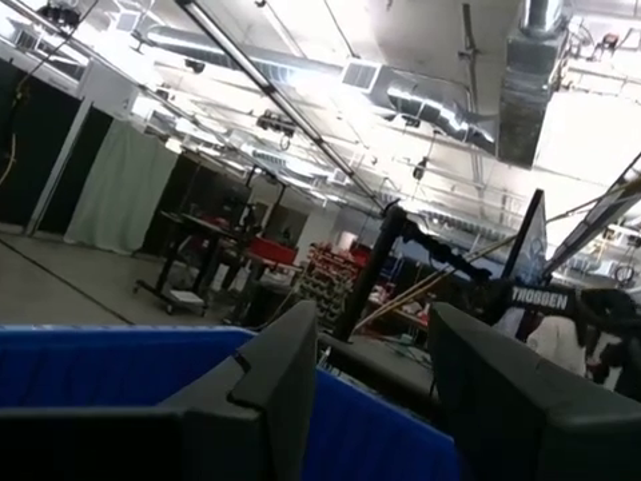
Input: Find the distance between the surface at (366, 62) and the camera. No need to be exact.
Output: Roughly 374 cm.
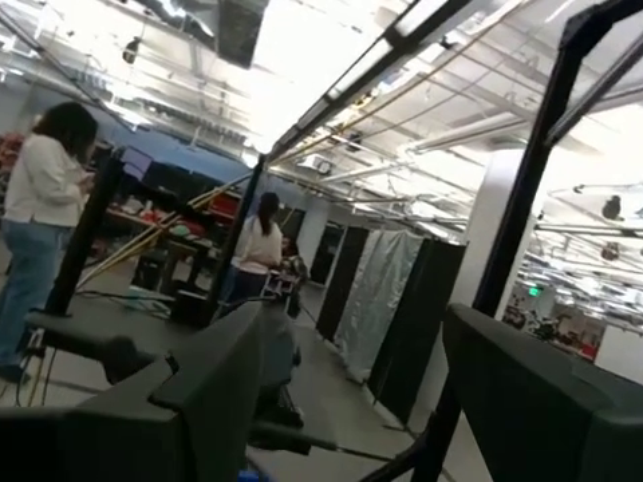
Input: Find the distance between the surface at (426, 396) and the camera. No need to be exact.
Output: Roughly 367 cm.
